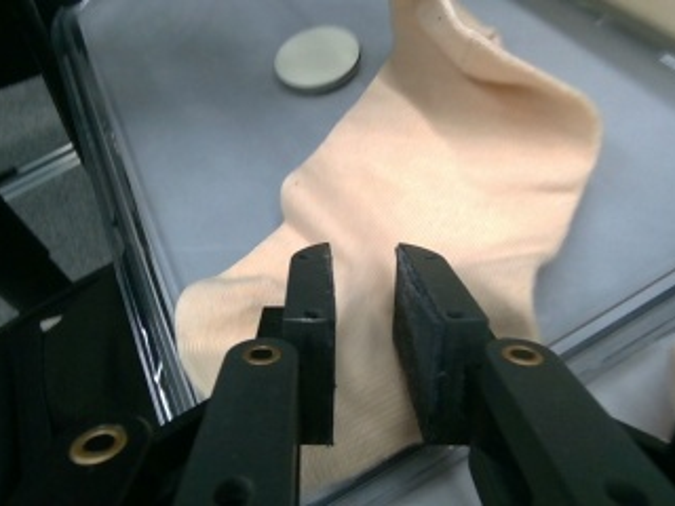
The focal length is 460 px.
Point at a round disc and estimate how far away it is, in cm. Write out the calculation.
Position in the image: (317, 57)
Edge pixels: (275, 60), (359, 60)
Size in pixels = 359 − 275 = 84 px
Actual size ≈ 3.6 cm
Distance = focal length × actual size ÷ size in pixels = 460 × 3.6 ÷ 84 = 19.7 cm
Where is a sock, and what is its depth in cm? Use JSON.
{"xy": [448, 159], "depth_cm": 12.8}
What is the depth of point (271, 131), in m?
0.18
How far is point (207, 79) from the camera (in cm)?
20.3
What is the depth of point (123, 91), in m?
0.21
